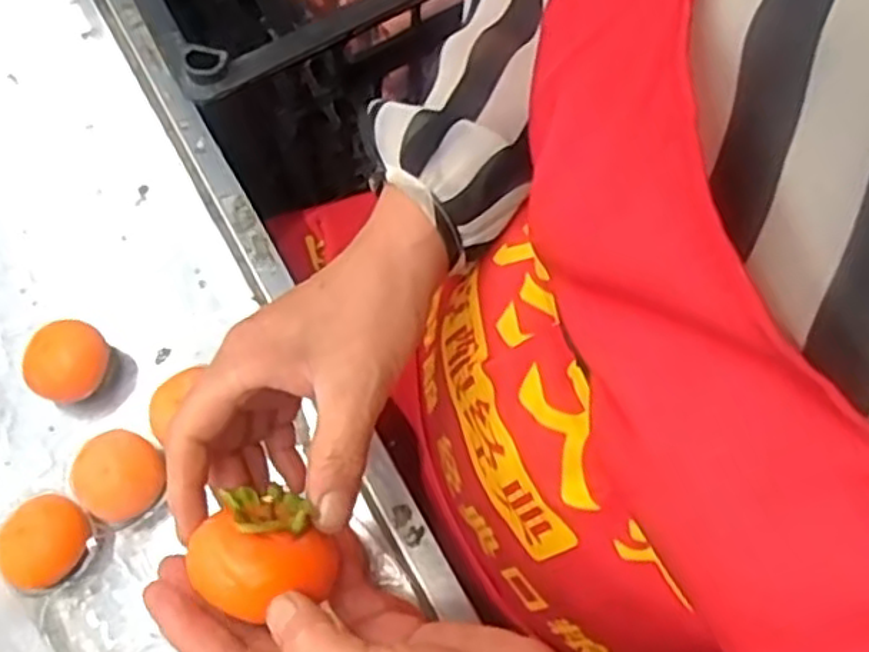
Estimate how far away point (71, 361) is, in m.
0.465
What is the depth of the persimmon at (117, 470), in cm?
46.0
